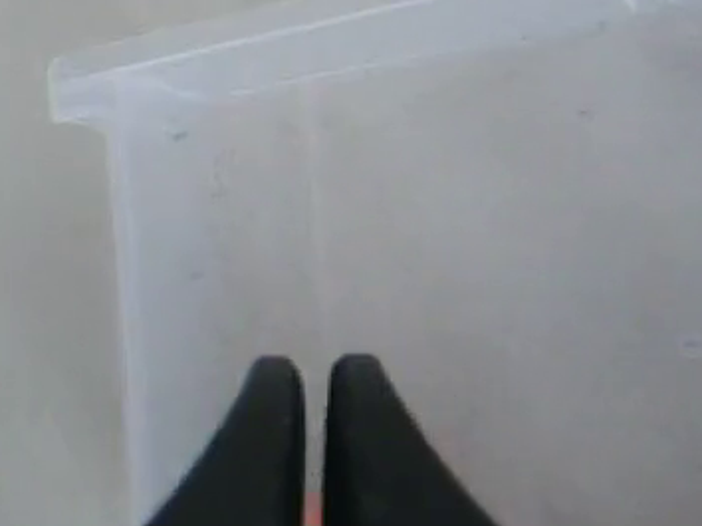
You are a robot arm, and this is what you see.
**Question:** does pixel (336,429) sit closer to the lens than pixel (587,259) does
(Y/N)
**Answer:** Y

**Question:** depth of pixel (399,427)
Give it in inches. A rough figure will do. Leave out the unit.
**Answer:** 4

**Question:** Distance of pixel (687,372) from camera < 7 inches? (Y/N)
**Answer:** N

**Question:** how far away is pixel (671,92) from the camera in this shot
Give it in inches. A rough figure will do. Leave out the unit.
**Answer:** 12

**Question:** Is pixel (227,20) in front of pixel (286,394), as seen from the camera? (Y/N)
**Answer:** N

